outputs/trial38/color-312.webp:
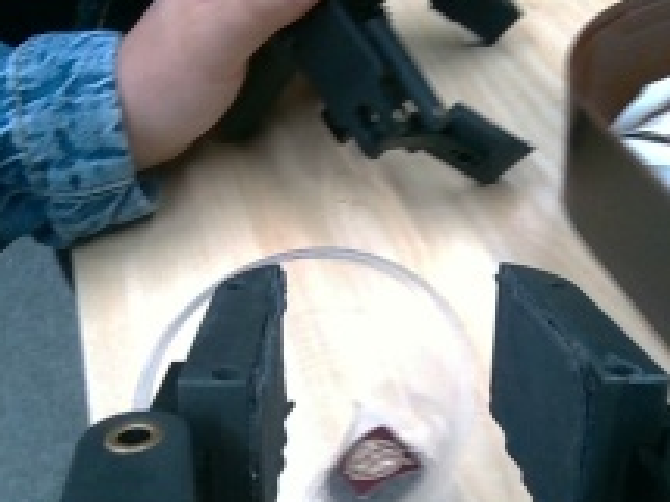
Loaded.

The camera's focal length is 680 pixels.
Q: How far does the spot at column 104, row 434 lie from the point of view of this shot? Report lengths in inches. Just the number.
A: 2.7
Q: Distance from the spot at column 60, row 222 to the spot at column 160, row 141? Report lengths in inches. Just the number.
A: 2.1
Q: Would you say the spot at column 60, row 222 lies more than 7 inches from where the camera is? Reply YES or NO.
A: YES.
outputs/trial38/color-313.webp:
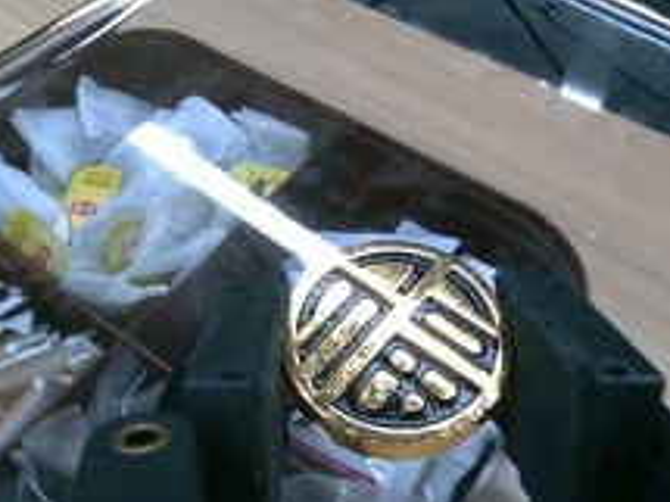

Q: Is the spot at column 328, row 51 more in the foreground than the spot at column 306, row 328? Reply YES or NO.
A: NO.
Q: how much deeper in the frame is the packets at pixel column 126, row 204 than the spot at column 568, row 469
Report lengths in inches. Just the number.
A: 7.4
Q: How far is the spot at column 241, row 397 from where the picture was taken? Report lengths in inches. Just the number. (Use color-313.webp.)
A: 2.8
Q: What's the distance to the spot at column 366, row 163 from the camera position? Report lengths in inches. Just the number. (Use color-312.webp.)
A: 12.1
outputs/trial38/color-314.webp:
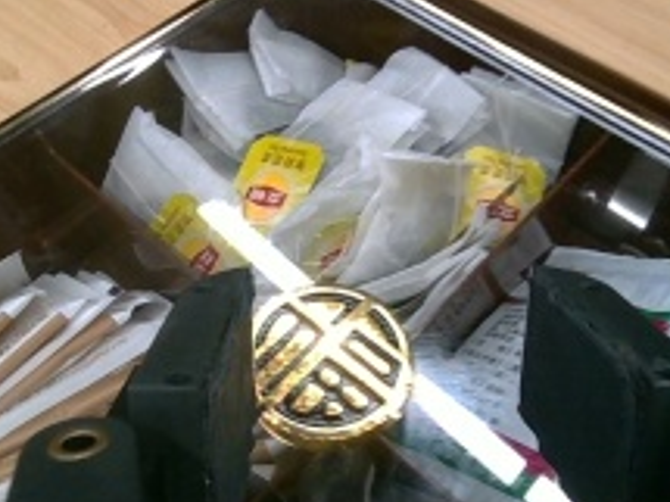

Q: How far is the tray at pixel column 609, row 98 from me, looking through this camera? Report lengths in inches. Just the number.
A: 8.1
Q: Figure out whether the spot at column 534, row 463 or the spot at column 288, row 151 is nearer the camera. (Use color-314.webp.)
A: spot at column 534, row 463
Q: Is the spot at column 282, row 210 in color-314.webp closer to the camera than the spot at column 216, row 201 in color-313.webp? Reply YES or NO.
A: YES.
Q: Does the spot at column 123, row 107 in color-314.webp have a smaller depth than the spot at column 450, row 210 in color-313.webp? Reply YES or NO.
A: YES.
